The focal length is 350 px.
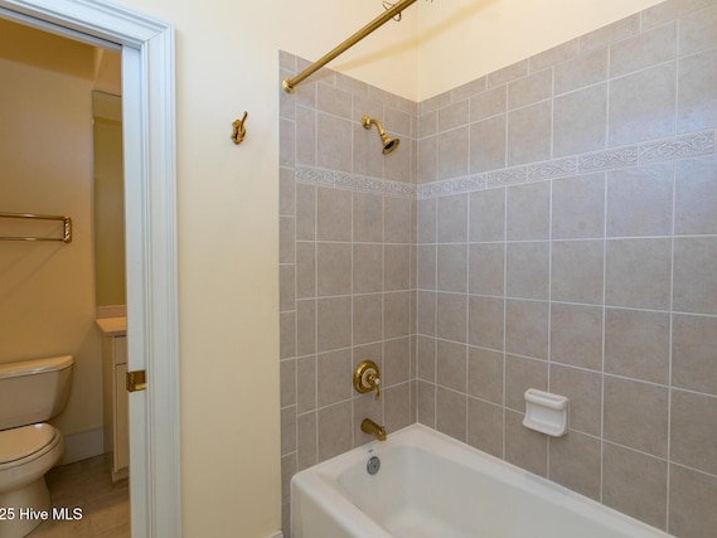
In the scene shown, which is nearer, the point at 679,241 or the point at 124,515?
the point at 679,241

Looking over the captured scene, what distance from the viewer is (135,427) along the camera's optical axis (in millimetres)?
1107

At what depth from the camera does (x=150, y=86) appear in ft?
3.48

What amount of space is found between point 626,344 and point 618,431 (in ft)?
0.96

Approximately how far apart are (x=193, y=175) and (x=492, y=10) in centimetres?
136

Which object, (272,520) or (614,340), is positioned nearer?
(614,340)

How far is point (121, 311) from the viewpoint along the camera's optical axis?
8.38ft

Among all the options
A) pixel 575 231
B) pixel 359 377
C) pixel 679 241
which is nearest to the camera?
pixel 679 241

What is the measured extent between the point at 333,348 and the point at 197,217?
733mm

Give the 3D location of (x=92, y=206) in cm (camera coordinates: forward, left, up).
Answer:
(243, 177, 42)

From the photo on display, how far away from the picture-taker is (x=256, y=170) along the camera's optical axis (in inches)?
50.3

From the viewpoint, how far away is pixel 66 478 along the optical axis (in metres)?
2.25

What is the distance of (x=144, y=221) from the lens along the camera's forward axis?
3.52 feet

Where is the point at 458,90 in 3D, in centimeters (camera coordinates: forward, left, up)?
(158, -45, 81)

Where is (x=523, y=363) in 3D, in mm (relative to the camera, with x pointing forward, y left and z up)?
(1368, -654, -373)

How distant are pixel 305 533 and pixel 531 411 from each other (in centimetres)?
95

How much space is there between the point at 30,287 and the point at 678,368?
10.6 ft

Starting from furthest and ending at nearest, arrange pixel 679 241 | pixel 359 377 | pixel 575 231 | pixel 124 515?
pixel 124 515, pixel 359 377, pixel 575 231, pixel 679 241

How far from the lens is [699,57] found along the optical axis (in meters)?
0.96

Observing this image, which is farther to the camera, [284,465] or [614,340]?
[284,465]

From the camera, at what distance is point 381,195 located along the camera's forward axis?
64.4 inches

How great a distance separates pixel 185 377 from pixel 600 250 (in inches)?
56.3

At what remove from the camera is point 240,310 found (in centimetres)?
126
